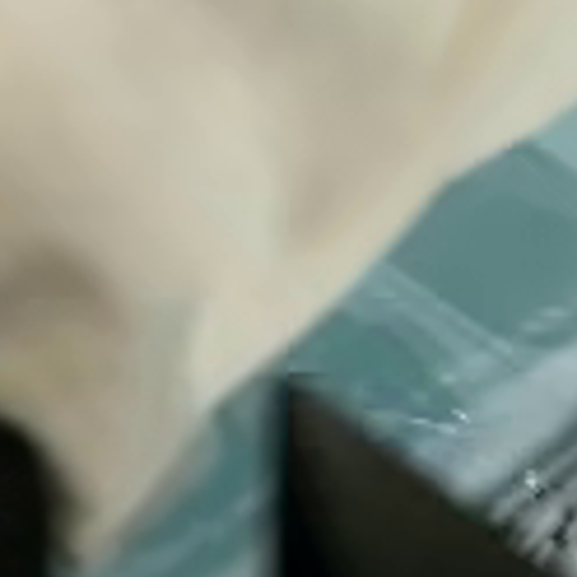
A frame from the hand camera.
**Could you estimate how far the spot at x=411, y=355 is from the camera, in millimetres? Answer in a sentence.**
In this image, the depth of the spot at x=411, y=355 is roughly 270 mm.

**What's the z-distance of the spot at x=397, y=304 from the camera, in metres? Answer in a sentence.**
The camera is separated from the spot at x=397, y=304 by 0.25 m.

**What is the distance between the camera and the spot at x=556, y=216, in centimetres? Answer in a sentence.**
The spot at x=556, y=216 appears at a camera distance of 29 cm.

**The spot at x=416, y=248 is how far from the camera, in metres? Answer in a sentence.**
The z-distance from the camera to the spot at x=416, y=248 is 0.24 m.

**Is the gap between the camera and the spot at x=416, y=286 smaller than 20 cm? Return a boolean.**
False

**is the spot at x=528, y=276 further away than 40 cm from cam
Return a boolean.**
False

